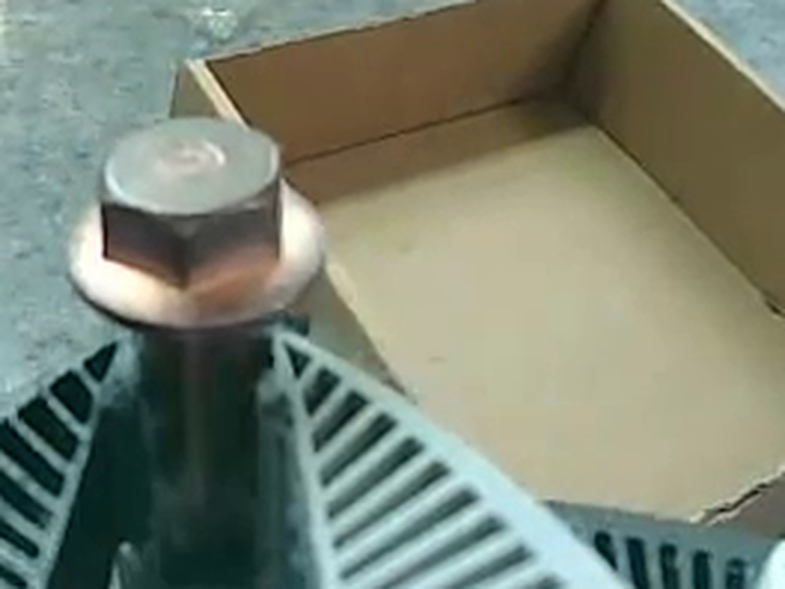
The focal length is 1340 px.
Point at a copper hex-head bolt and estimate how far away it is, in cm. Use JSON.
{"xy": [197, 239], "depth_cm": 10.9}
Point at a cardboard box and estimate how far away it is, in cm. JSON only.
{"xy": [602, 248], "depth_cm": 38.4}
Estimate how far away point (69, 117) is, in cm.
39.5
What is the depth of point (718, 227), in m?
0.377
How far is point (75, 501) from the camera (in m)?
0.110
